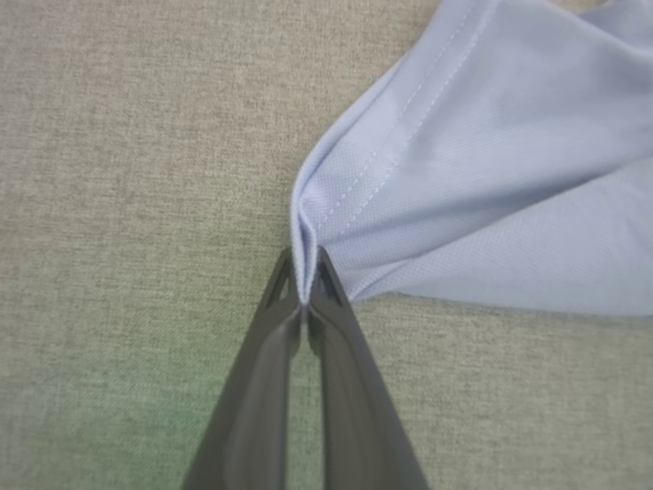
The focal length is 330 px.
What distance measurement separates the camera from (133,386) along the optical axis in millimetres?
97

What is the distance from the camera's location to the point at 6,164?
0.331ft

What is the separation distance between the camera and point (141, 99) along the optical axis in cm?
11.0

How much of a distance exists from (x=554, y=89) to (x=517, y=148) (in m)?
0.028

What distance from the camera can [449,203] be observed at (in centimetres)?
11.3

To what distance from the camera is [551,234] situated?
11.3 centimetres

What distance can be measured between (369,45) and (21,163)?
0.133m

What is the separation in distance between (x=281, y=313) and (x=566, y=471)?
109 millimetres

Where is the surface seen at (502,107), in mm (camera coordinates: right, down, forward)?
(61, -48, 120)

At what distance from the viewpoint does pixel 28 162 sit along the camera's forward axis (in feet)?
0.334

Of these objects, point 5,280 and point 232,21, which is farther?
point 232,21

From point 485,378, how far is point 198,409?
9.0cm

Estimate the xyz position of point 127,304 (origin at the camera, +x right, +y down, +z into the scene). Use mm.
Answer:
(-63, 19, 99)

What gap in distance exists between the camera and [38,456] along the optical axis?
9.1 cm

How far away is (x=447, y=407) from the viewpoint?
4.26 inches

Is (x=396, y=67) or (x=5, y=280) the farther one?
(x=396, y=67)

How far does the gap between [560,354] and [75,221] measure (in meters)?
0.165

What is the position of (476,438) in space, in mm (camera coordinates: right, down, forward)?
(46, 60, 108)

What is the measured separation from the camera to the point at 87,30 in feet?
0.371

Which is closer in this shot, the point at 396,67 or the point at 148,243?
the point at 148,243

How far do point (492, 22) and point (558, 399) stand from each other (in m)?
0.134
